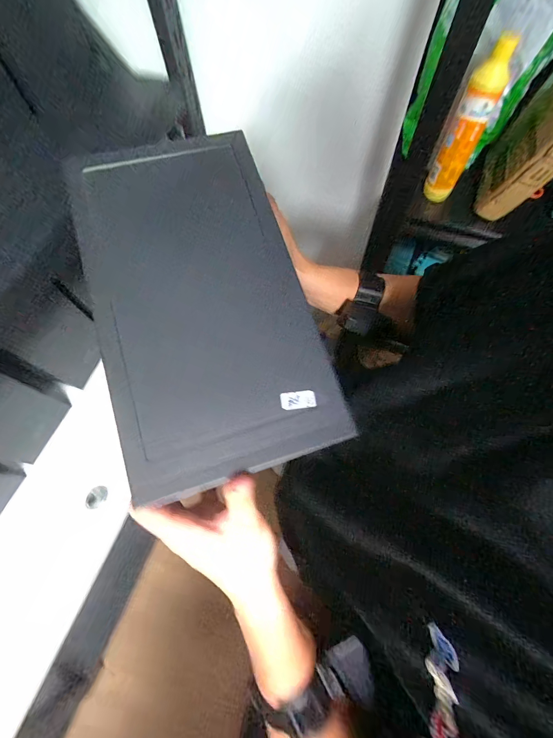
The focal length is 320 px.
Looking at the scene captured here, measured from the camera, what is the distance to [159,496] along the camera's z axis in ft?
0.752

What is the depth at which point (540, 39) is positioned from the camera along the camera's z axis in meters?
0.463

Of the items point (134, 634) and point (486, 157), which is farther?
point (134, 634)

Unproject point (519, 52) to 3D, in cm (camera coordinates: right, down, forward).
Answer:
(35.5, -46.1, 47.1)

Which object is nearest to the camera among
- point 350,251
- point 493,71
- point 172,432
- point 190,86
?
point 172,432

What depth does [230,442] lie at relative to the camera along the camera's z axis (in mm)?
248

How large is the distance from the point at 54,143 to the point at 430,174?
2.375 ft

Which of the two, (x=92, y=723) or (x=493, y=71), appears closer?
(x=493, y=71)

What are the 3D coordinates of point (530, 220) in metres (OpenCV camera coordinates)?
(0.520, -0.303, 0.661)

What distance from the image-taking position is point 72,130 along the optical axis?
60.3 cm

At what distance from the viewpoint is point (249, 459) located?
244mm

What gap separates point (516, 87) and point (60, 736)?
6.865 feet

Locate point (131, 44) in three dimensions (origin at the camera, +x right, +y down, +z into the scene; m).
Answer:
(-0.290, -0.649, 0.645)

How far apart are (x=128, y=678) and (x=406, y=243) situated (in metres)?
1.826

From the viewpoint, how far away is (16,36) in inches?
20.24

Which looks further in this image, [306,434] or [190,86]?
[190,86]

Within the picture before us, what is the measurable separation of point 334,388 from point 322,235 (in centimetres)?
85.7

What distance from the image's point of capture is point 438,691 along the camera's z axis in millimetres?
195

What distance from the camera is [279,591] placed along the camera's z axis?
27.5 cm

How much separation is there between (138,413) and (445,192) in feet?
2.302

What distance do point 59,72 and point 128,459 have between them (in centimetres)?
72.8

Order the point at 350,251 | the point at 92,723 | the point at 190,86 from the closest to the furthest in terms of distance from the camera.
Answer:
the point at 190,86 < the point at 350,251 < the point at 92,723

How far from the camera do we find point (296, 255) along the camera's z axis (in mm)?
408
